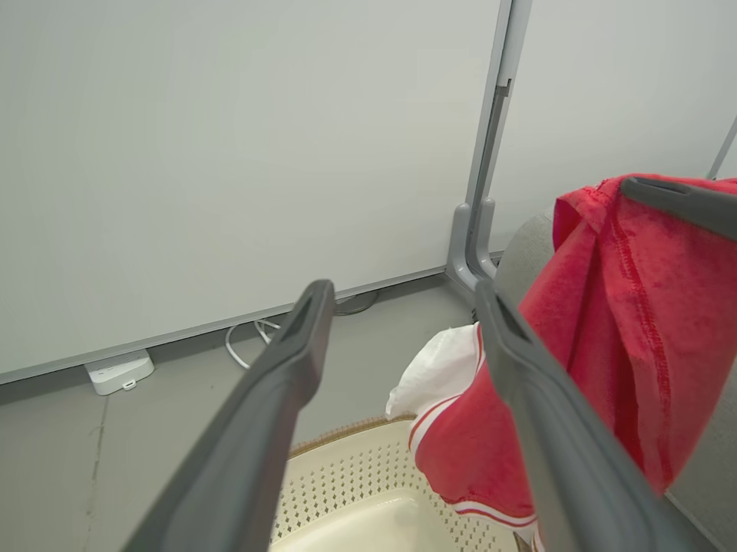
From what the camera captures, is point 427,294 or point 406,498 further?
point 427,294

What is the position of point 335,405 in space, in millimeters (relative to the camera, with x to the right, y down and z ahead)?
(-57, 224, 670)

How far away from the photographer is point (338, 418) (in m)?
0.645

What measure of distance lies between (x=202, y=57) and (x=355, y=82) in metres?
0.215

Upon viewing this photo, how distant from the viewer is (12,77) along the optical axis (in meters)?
0.443

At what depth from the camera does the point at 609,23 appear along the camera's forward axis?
0.708 meters

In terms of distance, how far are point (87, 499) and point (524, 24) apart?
1.027 meters

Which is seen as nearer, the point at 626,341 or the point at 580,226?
the point at 626,341

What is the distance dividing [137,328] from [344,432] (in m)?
0.431

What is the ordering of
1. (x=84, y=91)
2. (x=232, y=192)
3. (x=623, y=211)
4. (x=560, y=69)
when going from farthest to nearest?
(x=560, y=69), (x=232, y=192), (x=84, y=91), (x=623, y=211)

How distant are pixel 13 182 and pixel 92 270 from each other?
14.9cm

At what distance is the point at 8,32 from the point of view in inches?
16.56

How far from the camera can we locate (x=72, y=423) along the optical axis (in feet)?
2.098

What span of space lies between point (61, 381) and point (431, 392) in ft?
2.361

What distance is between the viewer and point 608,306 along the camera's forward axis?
0.176 metres

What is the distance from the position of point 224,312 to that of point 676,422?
69.6cm

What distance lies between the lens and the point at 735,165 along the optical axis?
3.782 ft

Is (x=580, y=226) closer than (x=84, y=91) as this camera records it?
Yes

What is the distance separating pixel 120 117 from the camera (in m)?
0.504

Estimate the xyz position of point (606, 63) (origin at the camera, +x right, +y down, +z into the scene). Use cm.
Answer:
(53.3, -48.1, 76.0)

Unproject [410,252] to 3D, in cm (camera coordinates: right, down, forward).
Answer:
(9.3, -5.3, 83.3)

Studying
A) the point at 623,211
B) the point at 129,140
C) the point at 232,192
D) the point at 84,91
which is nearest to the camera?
the point at 623,211

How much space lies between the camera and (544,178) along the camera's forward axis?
2.893 feet
